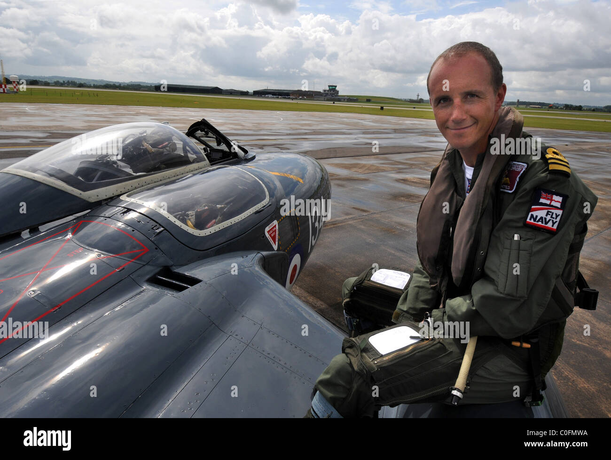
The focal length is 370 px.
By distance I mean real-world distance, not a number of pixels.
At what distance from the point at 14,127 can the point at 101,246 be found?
1025 inches

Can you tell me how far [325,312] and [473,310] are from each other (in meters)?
3.83

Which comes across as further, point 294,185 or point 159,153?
point 294,185

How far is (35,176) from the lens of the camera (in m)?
3.72

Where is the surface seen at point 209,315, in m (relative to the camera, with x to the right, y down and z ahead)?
(-0.73, 0.65, 2.87)

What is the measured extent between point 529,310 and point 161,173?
4.03 m

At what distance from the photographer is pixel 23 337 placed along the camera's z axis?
8.19ft

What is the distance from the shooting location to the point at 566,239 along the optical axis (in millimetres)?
1671

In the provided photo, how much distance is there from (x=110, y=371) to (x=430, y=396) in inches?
74.1

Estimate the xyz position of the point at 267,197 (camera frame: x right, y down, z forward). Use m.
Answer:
(-0.48, -0.40, 4.68)

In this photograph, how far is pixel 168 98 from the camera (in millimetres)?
79000

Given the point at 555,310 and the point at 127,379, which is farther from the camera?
the point at 127,379

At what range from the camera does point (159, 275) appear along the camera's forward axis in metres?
3.28

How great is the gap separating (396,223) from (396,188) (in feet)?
13.6

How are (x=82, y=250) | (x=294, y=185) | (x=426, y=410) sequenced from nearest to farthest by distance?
(x=426, y=410), (x=82, y=250), (x=294, y=185)

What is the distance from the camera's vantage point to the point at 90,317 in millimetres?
2725

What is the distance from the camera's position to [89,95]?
73.5 metres

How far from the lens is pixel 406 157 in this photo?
830 inches

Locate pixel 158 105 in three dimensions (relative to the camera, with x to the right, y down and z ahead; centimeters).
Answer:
(-2140, -1815, 5453)

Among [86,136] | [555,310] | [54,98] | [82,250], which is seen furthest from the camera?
[54,98]

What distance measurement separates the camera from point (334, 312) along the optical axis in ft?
18.0

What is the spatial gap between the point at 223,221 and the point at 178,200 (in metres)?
0.51

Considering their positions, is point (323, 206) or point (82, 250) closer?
point (82, 250)
